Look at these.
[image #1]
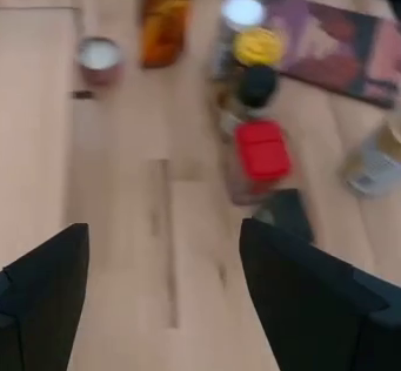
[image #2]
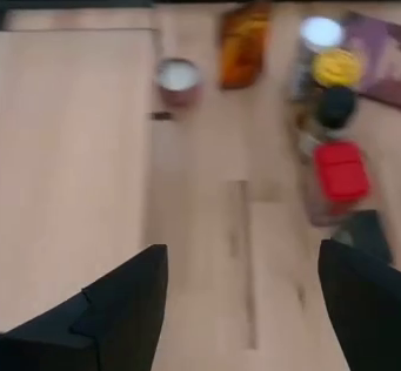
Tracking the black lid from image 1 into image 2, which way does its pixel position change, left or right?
right
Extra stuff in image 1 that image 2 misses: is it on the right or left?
right
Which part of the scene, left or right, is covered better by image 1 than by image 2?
right
